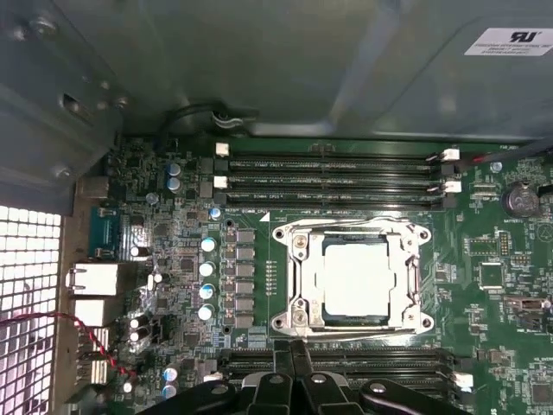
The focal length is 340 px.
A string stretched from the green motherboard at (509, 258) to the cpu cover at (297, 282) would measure 142 millimetres.
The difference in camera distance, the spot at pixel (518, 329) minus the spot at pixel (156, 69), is 71 millimetres.
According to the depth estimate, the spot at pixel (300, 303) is 211 millimetres from the camera.
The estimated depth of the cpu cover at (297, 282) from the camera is 212 millimetres.
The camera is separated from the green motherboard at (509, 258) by 224 millimetres.
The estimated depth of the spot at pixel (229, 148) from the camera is 210 millimetres.
